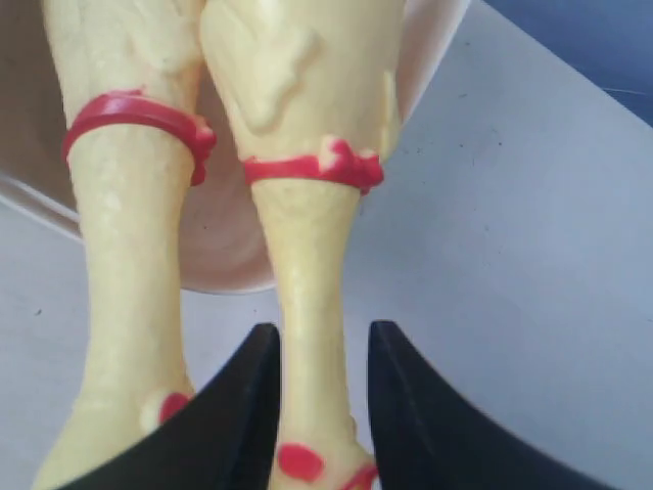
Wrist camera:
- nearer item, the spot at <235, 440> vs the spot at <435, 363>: spot at <235, 440>
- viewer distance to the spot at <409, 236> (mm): 379
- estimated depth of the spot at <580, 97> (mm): 432
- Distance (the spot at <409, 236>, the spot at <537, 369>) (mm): 158
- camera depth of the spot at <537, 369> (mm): 418
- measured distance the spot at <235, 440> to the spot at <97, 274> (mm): 100
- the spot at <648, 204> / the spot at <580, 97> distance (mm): 118
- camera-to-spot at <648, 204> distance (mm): 458
